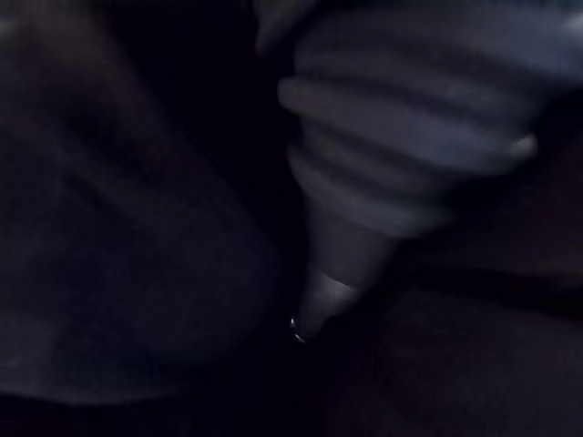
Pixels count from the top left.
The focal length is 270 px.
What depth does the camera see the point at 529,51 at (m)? approximately 0.055 meters
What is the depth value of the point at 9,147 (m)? approximately 0.066 meters
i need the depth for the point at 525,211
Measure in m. approximately 0.066 meters
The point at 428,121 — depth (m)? approximately 0.060 meters
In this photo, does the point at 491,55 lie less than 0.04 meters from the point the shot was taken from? no
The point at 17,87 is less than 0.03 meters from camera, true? no
